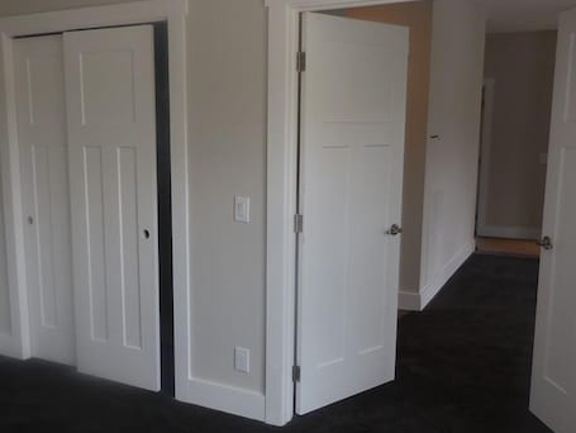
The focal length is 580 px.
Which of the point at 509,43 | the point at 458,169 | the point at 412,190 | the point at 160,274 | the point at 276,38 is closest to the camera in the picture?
the point at 276,38

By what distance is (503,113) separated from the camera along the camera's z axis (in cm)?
773

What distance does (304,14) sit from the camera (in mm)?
2730

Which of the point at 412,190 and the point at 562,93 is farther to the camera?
the point at 412,190

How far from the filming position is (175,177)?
297 centimetres

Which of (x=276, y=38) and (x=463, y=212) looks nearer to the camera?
(x=276, y=38)

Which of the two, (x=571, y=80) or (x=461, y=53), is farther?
(x=461, y=53)

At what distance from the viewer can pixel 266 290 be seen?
2879 mm

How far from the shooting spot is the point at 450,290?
5422 mm

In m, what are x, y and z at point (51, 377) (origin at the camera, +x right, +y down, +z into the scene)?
(-1.42, 0.97, 3.39)

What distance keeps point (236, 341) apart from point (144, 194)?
3.04 feet

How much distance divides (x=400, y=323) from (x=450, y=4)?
8.38 ft

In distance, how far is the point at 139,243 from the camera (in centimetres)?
318

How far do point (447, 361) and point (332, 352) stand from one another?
1.03 m

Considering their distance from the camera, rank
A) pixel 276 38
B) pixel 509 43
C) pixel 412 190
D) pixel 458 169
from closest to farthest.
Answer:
pixel 276 38 < pixel 412 190 < pixel 458 169 < pixel 509 43

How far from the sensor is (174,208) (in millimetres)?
2991

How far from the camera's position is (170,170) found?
313cm

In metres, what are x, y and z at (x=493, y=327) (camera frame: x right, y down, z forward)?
(1.50, 0.82, 4.43)

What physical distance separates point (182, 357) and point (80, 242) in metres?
0.92

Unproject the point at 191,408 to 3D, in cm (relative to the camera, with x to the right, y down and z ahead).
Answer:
(-51, 102, 307)

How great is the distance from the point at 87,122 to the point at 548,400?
9.21ft

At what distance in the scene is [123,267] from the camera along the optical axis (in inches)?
128

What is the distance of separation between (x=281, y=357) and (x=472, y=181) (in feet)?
15.3
